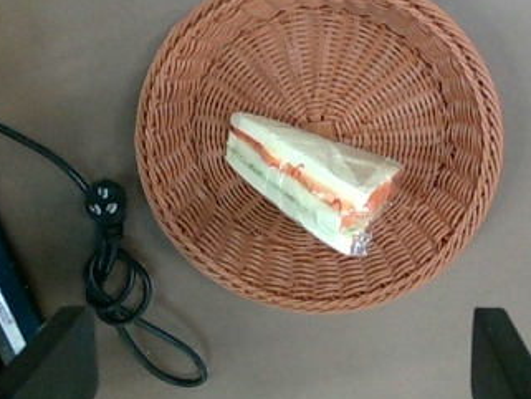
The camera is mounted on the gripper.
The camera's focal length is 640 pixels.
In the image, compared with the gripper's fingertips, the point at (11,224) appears higher.
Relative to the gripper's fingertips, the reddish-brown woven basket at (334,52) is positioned 0.5 in right, 1.5 in up and 15.2 in forward.
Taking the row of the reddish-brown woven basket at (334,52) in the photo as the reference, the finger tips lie below it.
